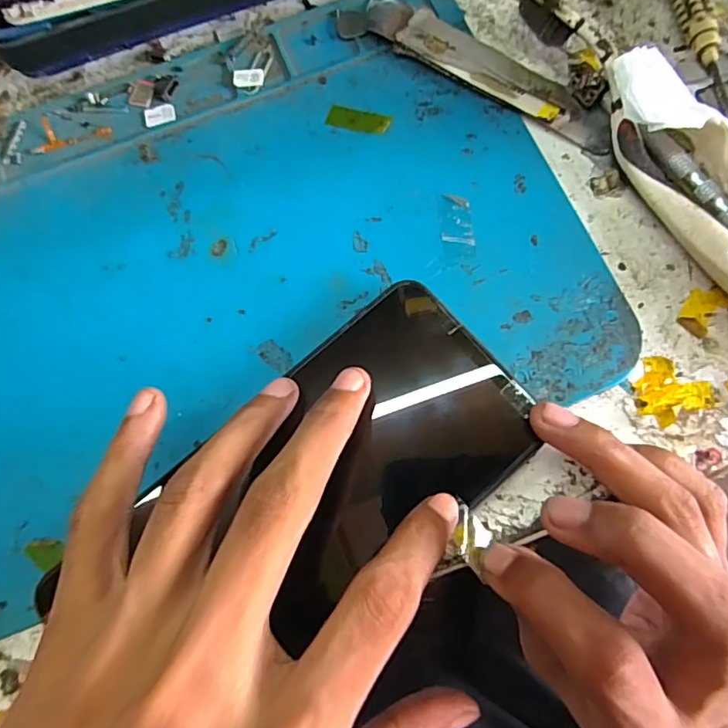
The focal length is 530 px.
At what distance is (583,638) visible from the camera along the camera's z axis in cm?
13.0

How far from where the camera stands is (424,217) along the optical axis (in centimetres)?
20.3

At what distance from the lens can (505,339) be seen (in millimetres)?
188

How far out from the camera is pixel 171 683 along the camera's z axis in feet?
0.376

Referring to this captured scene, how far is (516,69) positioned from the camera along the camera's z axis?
0.693 feet

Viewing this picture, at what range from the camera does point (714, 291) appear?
7.30 inches

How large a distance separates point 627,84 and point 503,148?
0.156 ft

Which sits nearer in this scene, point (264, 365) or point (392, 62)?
point (264, 365)

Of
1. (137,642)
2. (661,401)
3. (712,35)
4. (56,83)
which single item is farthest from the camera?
(56,83)

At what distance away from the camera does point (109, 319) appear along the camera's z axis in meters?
0.205

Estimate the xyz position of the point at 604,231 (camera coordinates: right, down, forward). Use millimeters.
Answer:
(92, -51, 196)

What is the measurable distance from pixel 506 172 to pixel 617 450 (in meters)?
0.114

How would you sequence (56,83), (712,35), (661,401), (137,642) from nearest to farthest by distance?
1. (137,642)
2. (661,401)
3. (712,35)
4. (56,83)

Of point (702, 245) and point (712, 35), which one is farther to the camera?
point (712, 35)

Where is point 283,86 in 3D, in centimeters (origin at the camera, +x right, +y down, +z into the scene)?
(-3.3, -11.7, 22.3)

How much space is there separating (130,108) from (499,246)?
0.164m

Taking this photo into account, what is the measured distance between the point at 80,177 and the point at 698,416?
0.823 ft

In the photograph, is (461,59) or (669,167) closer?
(669,167)

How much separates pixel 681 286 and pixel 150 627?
19.7 cm

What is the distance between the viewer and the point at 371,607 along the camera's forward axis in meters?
0.125

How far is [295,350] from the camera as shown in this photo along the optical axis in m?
0.196

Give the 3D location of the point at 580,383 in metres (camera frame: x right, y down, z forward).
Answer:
(0.075, 0.006, 0.180)

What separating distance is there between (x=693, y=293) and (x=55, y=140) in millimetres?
260
